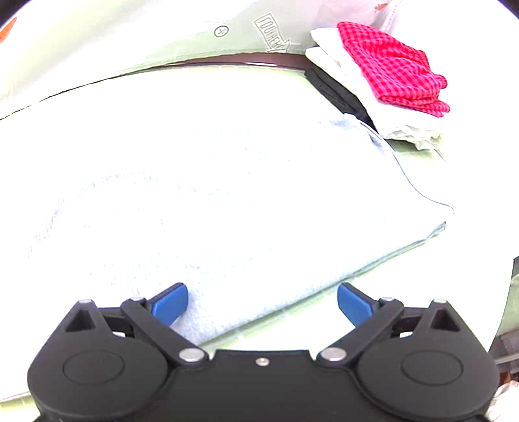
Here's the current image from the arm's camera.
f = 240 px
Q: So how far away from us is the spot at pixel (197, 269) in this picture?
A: about 0.16 meters
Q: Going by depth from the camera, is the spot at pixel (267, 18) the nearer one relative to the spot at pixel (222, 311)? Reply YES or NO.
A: NO
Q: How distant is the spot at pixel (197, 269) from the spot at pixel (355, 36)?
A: about 0.51 meters
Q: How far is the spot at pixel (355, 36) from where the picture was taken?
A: about 0.36 meters
